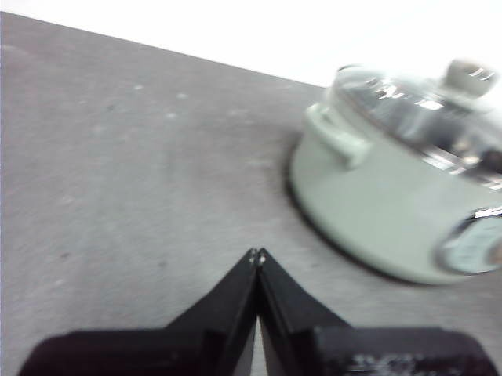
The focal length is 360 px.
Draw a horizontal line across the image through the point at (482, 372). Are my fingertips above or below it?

above

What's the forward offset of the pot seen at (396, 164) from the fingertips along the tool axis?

17.1 cm

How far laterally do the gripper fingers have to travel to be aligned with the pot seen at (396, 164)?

right by 11.6 cm

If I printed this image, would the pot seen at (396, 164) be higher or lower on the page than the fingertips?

higher

